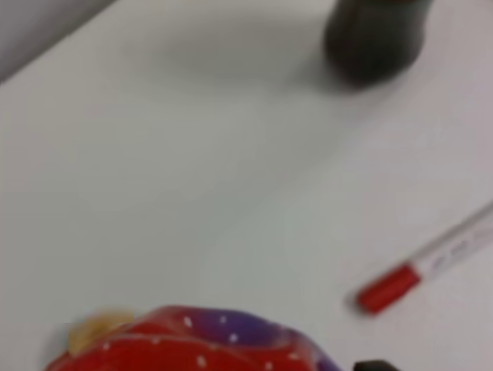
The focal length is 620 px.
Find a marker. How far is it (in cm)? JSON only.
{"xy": [445, 252], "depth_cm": 37.2}
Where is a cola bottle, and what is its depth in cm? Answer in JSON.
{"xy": [378, 37], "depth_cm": 37.3}
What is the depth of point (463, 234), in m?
0.373
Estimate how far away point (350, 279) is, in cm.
37.7
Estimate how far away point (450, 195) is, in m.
0.382
